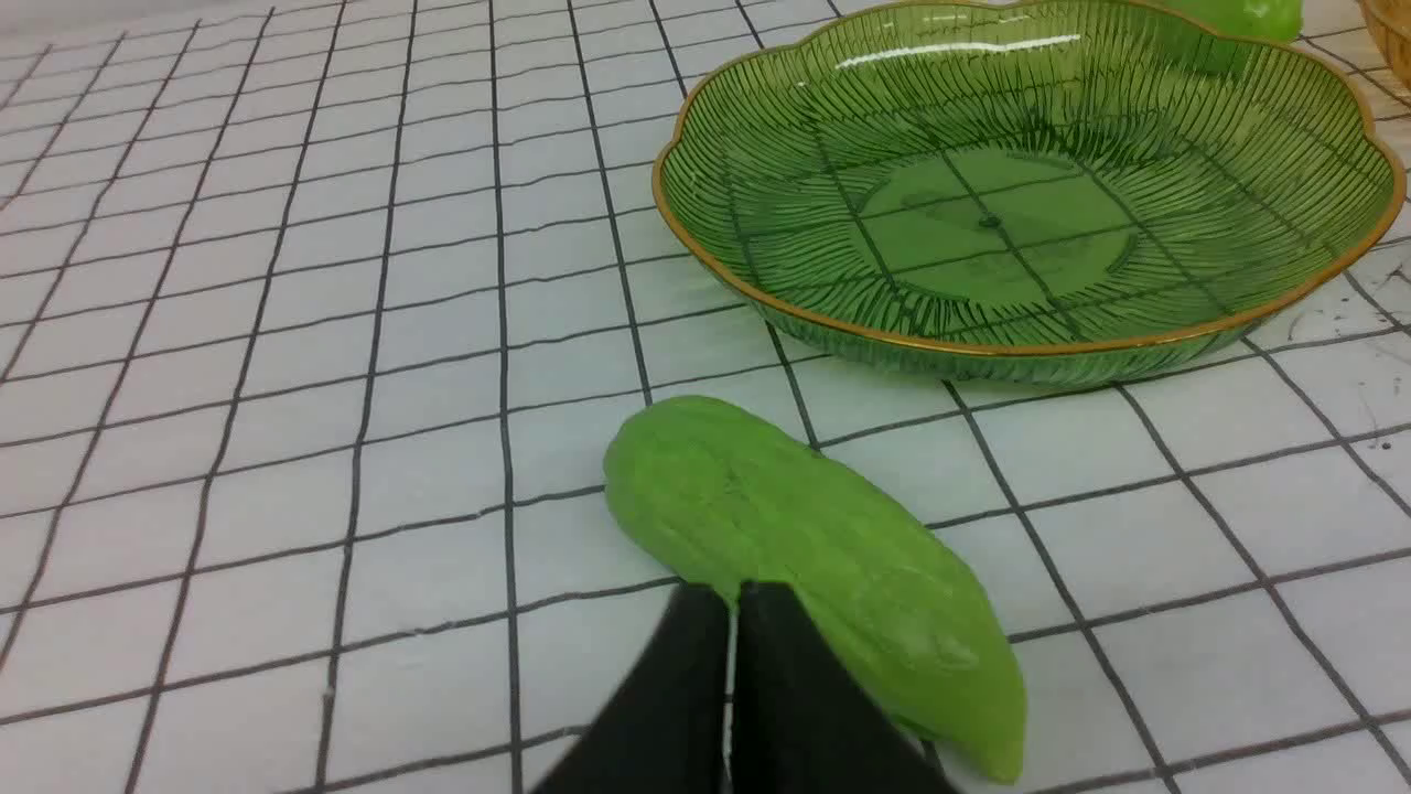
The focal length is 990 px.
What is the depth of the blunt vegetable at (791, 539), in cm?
25.4
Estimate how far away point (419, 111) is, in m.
0.511
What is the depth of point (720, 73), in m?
0.414
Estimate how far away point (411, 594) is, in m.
0.280
